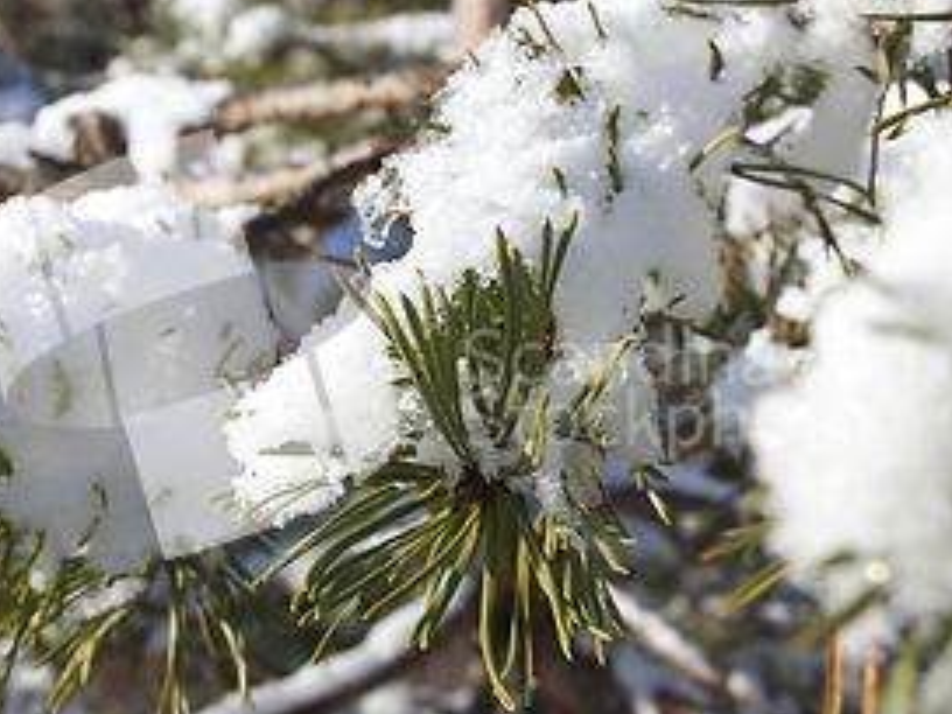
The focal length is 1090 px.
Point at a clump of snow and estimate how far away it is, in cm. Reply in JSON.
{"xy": [15, 383], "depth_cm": 35.4}
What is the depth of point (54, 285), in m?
0.361
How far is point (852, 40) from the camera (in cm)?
36.3
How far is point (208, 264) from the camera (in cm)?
37.8
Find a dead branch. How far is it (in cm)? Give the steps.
Position in the image: (330, 99)
Edge pixels: (215, 120), (449, 75)
Apparent size = √((449 − 215)² + (120 − 75)²) = 238 px
Physical size ≈ 12.4 cm
Depth = focal length × physical size ÷ apparent size = 1090 × 12.4 ÷ 238 = 56.8 cm
